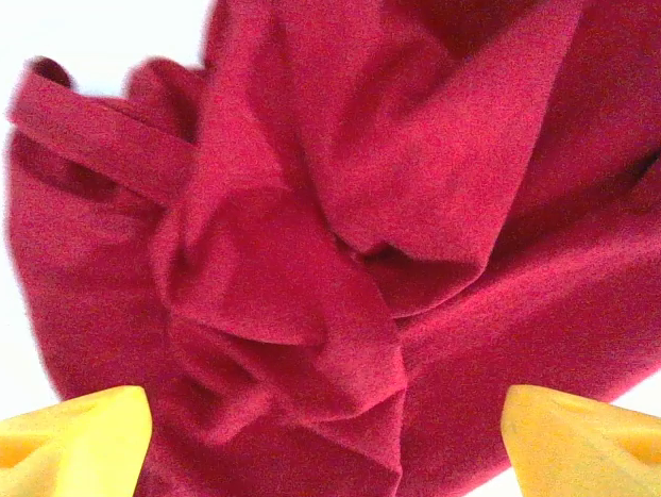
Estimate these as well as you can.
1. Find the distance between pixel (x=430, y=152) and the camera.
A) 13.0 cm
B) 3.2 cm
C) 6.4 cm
A) 13.0 cm
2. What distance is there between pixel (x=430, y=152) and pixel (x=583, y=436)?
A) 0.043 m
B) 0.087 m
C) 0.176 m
B) 0.087 m
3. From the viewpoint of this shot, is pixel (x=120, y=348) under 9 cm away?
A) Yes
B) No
B) No
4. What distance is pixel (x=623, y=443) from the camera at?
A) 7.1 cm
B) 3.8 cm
A) 7.1 cm
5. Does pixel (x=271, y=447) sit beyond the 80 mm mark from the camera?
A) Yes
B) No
A) Yes
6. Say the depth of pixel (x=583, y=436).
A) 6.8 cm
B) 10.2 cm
A) 6.8 cm
